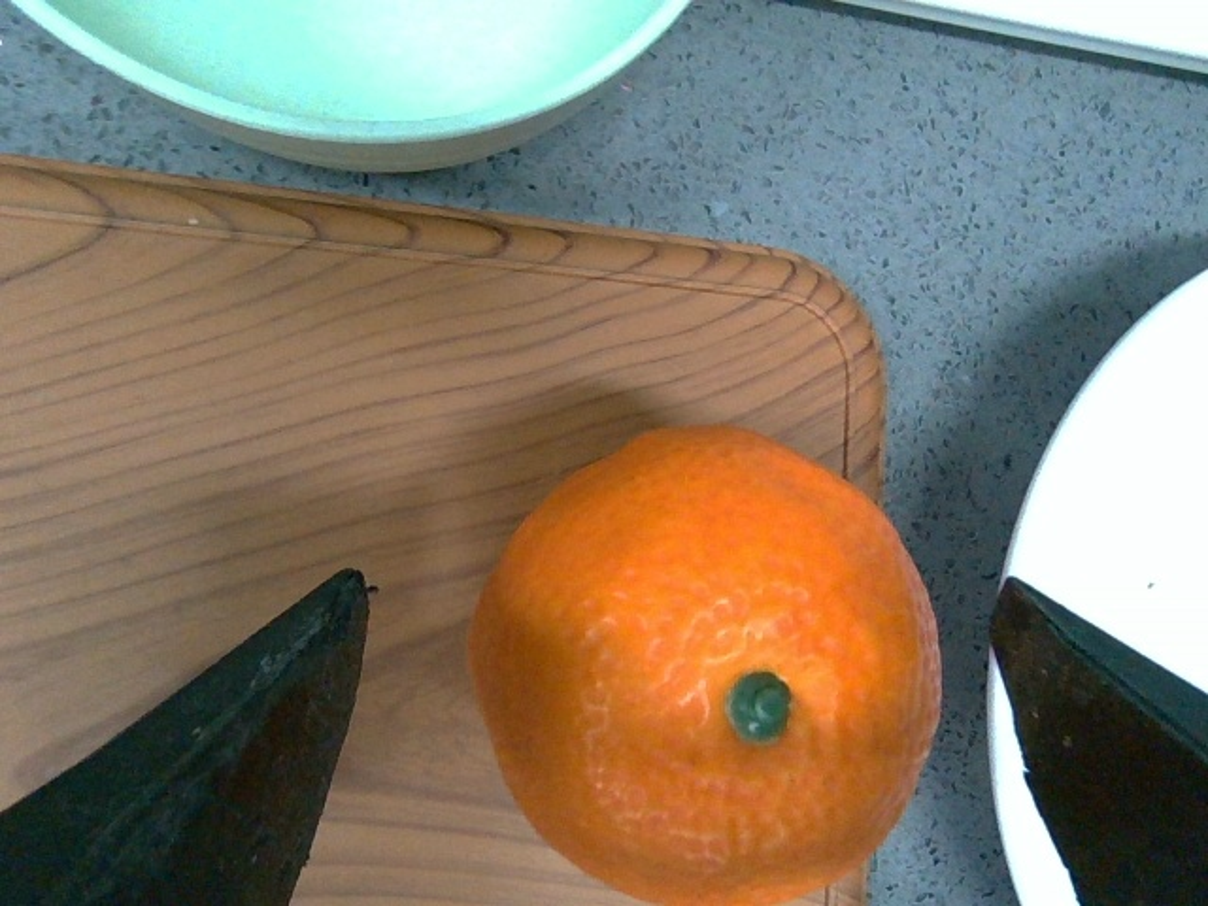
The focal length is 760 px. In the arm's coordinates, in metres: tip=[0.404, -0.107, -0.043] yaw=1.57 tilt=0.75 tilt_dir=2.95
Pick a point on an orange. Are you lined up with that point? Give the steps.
Orange: pixel (706, 655)
Going straight down, the gripper lands at: (679, 601)
Error right in the image ~ 0.002 m
Error up in the image ~ -0.007 m
Image right, in the arm's axes = (cos(yaw), sin(yaw)) = (cos(1.57), sin(1.57)) = (0.001, 1.000)
Image up, in the arm's axes = (-sin(yaw), cos(yaw)) = (-1.000, 0.001)
Move = error right * image right + error up * image up = 0.002 * (0.001, 1.000) + (-0.007) * (-1.000, 0.001) = (0.007, 0.002) m
Goal = tip + move = (0.404, -0.107) + (0.007, 0.002) = (0.411, -0.105) m
Length of the move = sqrt(0.007**2 + 0.002**2) = 0.007 m
Lined up (within 0.02 m)? 0.007 < 0.02, so yes
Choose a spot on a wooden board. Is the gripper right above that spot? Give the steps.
Wooden board: pixel (267, 391)
Going straight down, the gripper lands at: (679, 601)
Error right in the image ~ -0.069 m
Error up in the image ~ 0.040 m
Image right, in the arm's axes = (cos(yaw), sin(yaw)) = (cos(1.57), sin(1.57)) = (0.001, 1.000)
Image up, in the arm's axes = (-sin(yaw), cos(yaw)) = (-1.000, 0.001)
Move = error right * image right + error up * image up = -0.069 * (0.001, 1.000) + 0.040 * (-1.000, 0.001) = (-0.040, -0.069) m
Goal = tip + move = (0.404, -0.107) + (-0.040, -0.069) = (0.364, -0.176) m
Length of the move = sqrt((-0.040)**2 + (-0.069)**2) = 0.080 m
Lined up (within 0.02 m)? 0.080 >= 0.02, so no
